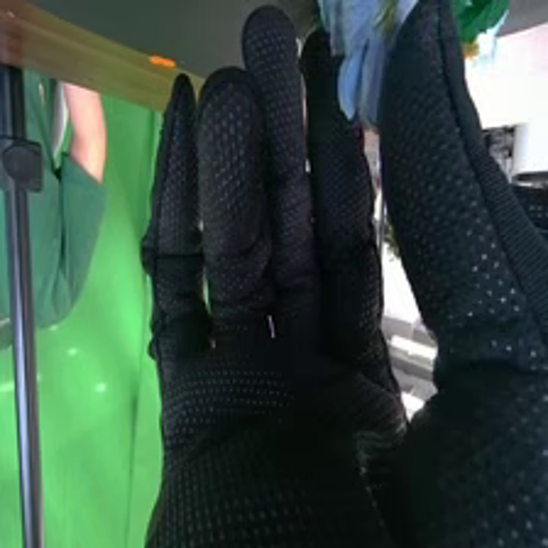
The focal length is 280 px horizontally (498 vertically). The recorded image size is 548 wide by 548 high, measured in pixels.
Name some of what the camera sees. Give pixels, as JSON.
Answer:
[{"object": "flower", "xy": [355, 67]}]

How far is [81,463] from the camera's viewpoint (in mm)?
1012

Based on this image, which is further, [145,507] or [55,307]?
[145,507]

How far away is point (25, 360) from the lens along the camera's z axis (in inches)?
11.44

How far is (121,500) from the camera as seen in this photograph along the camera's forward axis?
3.732ft

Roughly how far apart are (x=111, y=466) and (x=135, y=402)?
0.518 feet

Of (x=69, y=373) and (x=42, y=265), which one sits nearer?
(x=42, y=265)

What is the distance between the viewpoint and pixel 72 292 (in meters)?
0.71

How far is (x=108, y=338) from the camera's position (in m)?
1.04

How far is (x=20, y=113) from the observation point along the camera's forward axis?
0.904 feet

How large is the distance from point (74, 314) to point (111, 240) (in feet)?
0.61

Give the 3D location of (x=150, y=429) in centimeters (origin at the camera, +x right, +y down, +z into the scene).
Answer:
(-53.4, 37.6, 116.2)

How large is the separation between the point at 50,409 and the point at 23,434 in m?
0.82

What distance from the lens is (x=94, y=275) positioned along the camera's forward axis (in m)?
0.99

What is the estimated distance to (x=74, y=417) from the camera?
38.65 inches

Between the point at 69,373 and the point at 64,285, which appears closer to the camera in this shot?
the point at 64,285

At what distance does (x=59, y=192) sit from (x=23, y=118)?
490mm

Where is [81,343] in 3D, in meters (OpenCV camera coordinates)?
(-0.698, 0.145, 0.980)
